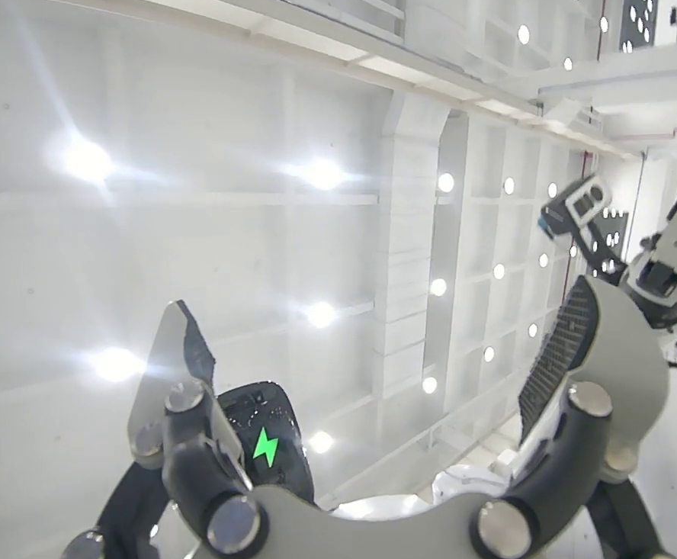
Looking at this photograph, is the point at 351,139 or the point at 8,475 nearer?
the point at 8,475

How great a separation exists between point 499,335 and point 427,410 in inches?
64.30

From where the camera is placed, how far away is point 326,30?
2586 mm

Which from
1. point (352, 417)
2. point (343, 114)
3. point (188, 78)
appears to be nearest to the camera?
point (188, 78)

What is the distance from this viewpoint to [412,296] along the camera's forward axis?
4075 millimetres

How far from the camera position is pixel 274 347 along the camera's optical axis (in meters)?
3.40

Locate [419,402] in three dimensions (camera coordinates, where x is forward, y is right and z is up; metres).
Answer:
(4.596, 1.059, -1.538)

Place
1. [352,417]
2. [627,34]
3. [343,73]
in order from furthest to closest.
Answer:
[627,34] → [352,417] → [343,73]

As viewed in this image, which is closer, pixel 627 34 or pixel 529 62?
pixel 529 62

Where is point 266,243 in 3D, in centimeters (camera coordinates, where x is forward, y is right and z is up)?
(316.9, -59.8, 32.5)

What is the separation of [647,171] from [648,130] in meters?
0.56

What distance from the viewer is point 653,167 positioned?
4.80m

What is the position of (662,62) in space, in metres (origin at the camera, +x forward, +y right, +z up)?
(3.584, 3.550, 2.375)

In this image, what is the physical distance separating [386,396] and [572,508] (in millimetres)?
4353

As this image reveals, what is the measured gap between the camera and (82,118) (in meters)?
2.33

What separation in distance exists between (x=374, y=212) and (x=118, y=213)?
2.26 m

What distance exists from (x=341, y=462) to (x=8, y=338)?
3235mm

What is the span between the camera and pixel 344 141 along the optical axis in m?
3.39

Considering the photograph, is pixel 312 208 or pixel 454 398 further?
pixel 454 398

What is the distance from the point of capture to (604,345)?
0.254ft

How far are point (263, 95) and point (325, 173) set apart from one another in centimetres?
81.9

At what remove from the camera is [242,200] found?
2977mm

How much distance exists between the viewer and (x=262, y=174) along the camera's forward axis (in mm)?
3035
